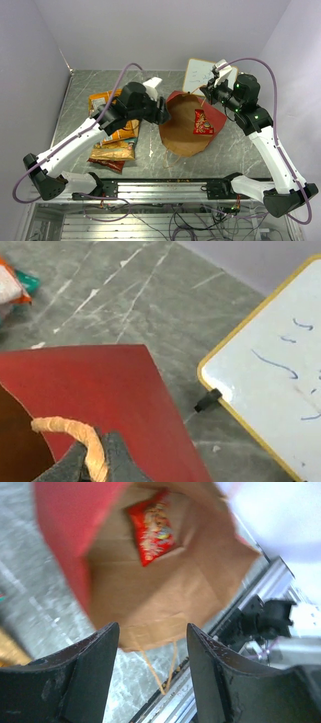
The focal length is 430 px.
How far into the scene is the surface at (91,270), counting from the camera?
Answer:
about 0.634 m
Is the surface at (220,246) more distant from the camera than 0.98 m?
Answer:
nope
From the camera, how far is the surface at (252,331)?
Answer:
about 0.534 m
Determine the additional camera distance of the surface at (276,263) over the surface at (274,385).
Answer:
about 0.112 m
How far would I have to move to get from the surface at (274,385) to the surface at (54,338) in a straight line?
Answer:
about 0.284 m
